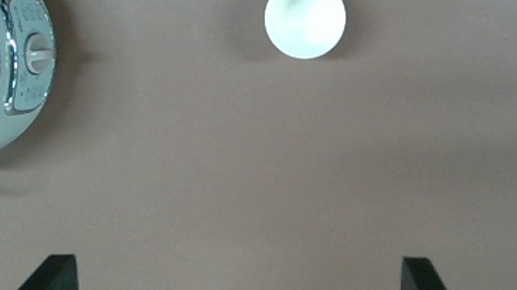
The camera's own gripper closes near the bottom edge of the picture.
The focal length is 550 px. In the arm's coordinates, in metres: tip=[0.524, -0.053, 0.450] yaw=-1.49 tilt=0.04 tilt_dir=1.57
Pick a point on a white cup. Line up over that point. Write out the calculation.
White cup: at (305, 10)
Where the gripper would land: (282, 100)
Offset right in the image ≈ 0.025 m
Offset up in the image ≈ 0.096 m
Image right, in the arm's axes = (cos(yaw), sin(yaw)) = (cos(-1.49), sin(-1.49)) = (0.081, -0.997)
Image up, in the arm's axes = (-sin(yaw), cos(yaw)) = (0.997, 0.081)
Move = offset right × image right + offset up × image up = 0.025 × (0.081, -0.997) + 0.096 × (0.997, 0.081) = (0.098, -0.017) m
Goal = tip + move = (0.524, -0.053) + (0.098, -0.017) = (0.622, -0.070) m
Length of the move = √(0.098² + (-0.017)²) = 0.099 m
Already lined up (within 0.02 m)? 0.099 ≥ 0.02, so no
